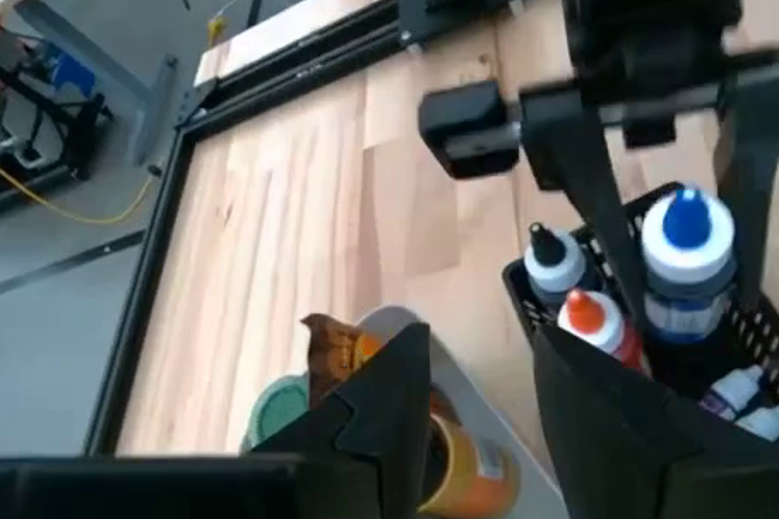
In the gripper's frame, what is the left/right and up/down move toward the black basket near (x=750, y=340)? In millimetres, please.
149 right / 79 down
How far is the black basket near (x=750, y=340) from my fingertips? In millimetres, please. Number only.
226
